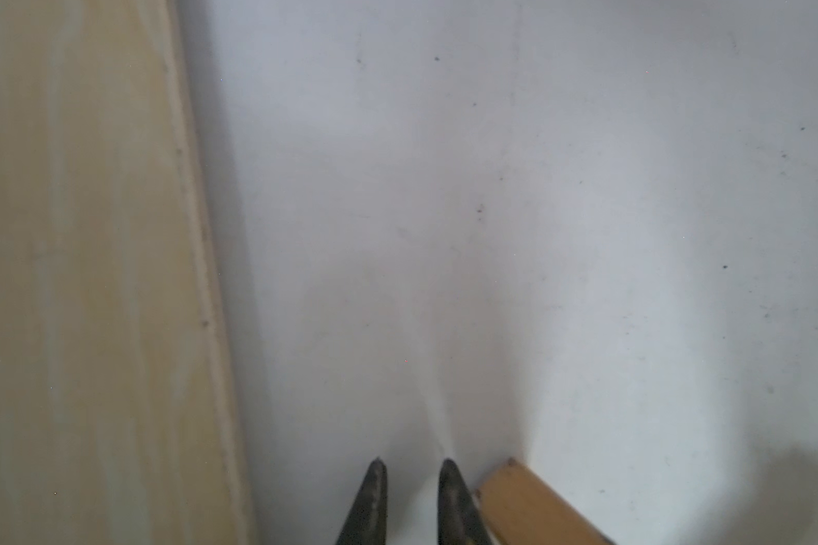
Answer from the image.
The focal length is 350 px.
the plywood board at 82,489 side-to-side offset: 7.2 cm left.
